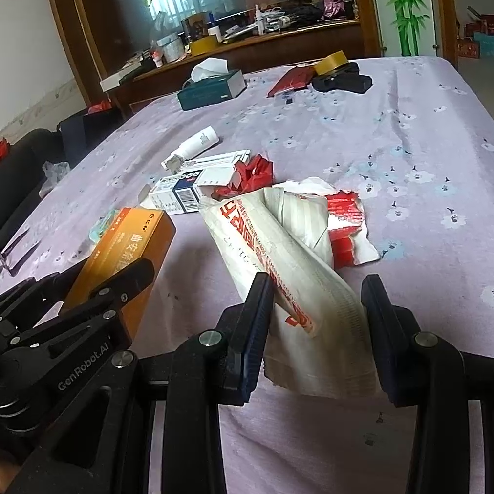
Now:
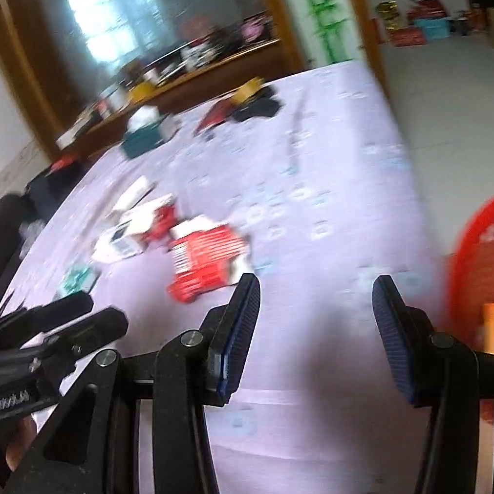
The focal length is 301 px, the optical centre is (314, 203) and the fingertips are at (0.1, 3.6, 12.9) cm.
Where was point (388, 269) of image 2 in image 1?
out of view
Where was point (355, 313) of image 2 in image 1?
out of view
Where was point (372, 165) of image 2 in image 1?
out of view
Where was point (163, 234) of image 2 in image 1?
[251, 191]
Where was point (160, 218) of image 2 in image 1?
[249, 173]
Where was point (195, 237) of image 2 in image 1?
[316, 201]
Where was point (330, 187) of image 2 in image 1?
[454, 176]
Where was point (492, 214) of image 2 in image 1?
out of view
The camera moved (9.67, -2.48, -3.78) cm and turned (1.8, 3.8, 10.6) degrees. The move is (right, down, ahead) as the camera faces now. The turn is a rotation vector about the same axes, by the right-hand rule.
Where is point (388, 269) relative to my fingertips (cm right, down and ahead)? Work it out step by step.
In image 1: out of view, so can't triangulate
Depth by eye ≈ 21.9 cm
Right of the camera ≈ 5.6 cm
Down from the camera ≈ 5.0 cm
Offset = (right, down, depth) - fingertips = (5.6, 5.0, 21.9) - (0.1, 3.6, 12.9) = (5.5, 1.4, 9.0) cm
Would the fingertips close on that exact spot? no
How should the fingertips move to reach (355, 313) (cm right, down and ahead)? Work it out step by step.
In image 1: out of view, so can't triangulate
Depth by eye ≈ 20.0 cm
Right of the camera ≈ 2.9 cm
Down from the camera ≈ 7.8 cm
Offset = (right, down, depth) - fingertips = (2.9, 7.8, 20.0) - (0.1, 3.6, 12.9) = (2.8, 4.2, 7.1) cm
Would the fingertips close on that exact spot? no
